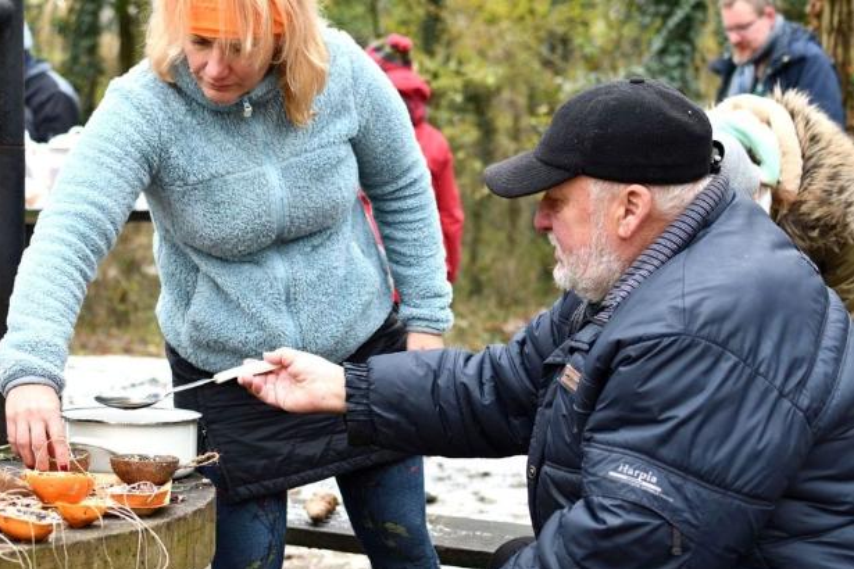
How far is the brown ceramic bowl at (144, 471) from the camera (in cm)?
276.8
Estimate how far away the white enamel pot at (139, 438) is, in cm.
300.4
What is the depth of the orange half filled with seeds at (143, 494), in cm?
269.5
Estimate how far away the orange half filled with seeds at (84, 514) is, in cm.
260.7
